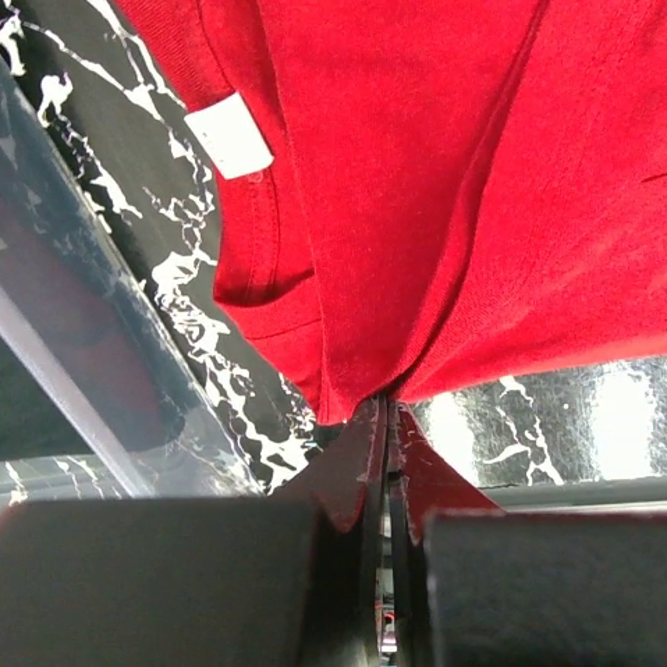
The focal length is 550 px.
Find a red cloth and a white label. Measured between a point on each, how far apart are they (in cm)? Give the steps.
Red cloth: pixel (520, 187), depth ≈ 17.3 cm
White label: pixel (229, 132), depth ≈ 18.6 cm
Gap in the image plane ≈ 10.0 cm
Depth gap = 18.6 - 17.3 = 1.3 cm
Straight-line distance = √(gap in the image plane² + depth gap²) = √(10.0² + 1.3²) = 10.1 cm
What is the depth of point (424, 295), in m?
0.194
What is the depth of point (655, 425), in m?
0.252
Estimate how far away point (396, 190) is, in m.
0.183
